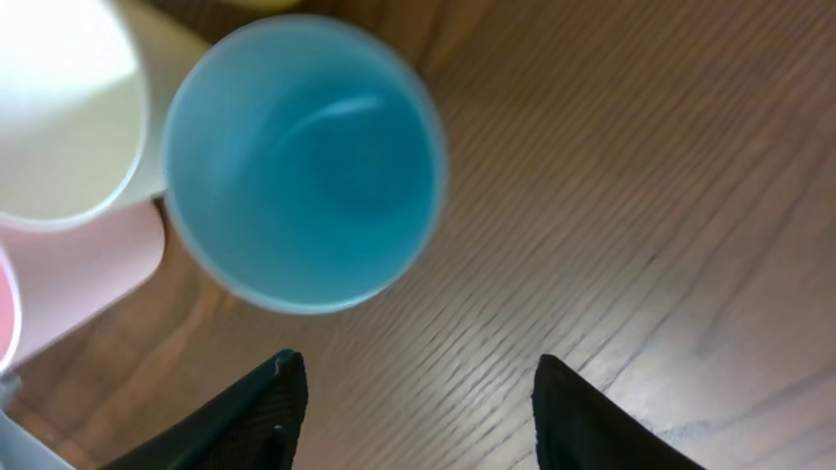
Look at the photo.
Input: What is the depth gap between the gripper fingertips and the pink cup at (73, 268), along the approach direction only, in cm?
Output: 6.1 cm
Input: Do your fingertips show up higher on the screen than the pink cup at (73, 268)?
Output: No
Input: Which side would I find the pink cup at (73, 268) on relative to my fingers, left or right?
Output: Left
